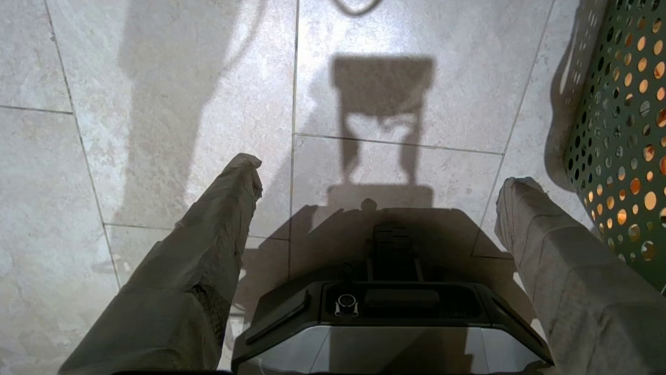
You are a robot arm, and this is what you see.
- lens-to-surface at (344, 151) distance: 27.7 inches
- est. distance the surface at (523, 94) to the surface at (106, 97): 27.2 inches
- more distant of the surface at (415, 352) / the surface at (214, 46): the surface at (214, 46)
- the surface at (214, 46)–the surface at (102, 217) distance: 15.8 inches
- farther item, the surface at (106, 97) vs the surface at (102, 217): the surface at (102, 217)
- estimated 3D distance, the surface at (579, 146) to the surface at (415, 352): 15.6 inches
